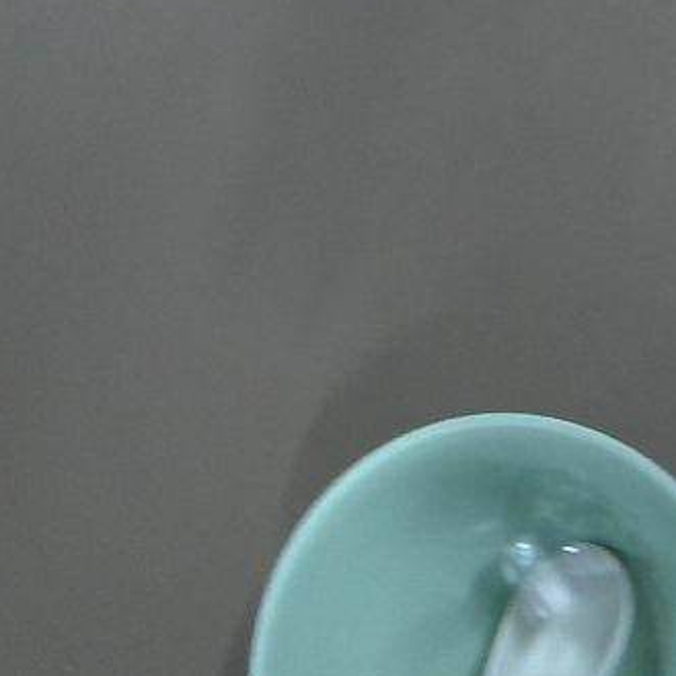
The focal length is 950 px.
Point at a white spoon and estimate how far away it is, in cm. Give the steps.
Pixel: (561, 635)
Opposite edges: (507, 611), (619, 656)
Apparent size = √((619 − 507)² + (656 − 611)²) = 121 px
Actual size ≈ 3.5 cm
Distance = focal length × actual size ÷ apparent size = 950 × 3.5 ÷ 121 = 27.5 cm
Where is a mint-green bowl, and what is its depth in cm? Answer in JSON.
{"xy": [389, 590], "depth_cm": 28.7}
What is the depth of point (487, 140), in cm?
34.1
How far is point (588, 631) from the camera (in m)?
0.283
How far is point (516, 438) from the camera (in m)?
0.261
